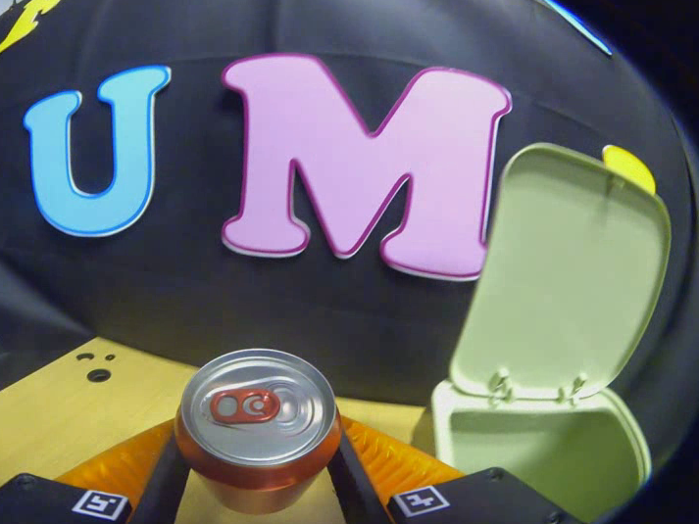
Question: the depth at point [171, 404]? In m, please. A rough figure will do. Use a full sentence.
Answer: The camera sees point [171, 404] at a depth of 0.46 m.

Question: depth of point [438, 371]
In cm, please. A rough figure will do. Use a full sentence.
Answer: Seen from the camera, point [438, 371] lies at a depth of 49 cm.

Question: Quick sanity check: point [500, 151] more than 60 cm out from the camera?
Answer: no

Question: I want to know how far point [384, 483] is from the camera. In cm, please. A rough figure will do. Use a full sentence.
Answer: The distance from the camera to point [384, 483] is 8 cm.

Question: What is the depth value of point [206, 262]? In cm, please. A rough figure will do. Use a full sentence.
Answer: Point [206, 262] lies at roughly 42 cm from the camera.

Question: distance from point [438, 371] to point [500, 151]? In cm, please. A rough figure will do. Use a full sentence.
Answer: Point [438, 371] and point [500, 151] sit about 39 cm from each other.

